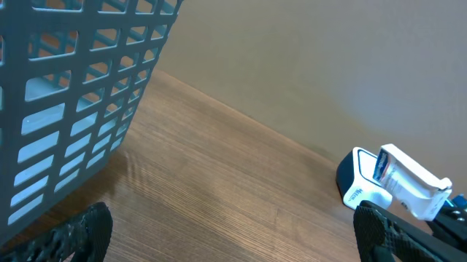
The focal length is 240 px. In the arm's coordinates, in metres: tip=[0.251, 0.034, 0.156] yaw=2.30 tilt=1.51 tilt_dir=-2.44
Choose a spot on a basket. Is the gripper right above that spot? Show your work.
Basket: pixel (82, 46)
Where the gripper would land: below the picture
Offset right in the picture ≈ -0.098 m
Offset up in the picture ≈ 0.069 m
Picture right, in the arm's axes = (cos(yaw), sin(yaw)) = (cos(2.30), sin(2.30)) = (-0.666, 0.746)
Picture up, in the arm's axes = (-sin(yaw), cos(yaw)) = (-0.746, -0.666)
Move = offset right · picture right + offset up · picture up = -0.098 · (-0.666, 0.746) + 0.069 · (-0.746, -0.666) = (0.014, -0.119) m
Target = tip + move = (0.251, 0.034) + (0.014, -0.119) = (0.265, -0.085) m
Length of the move = √(0.014² + (-0.119)²) = 0.120 m
Lined up (within 0.02 m)? 0.120 ≥ 0.02, so no
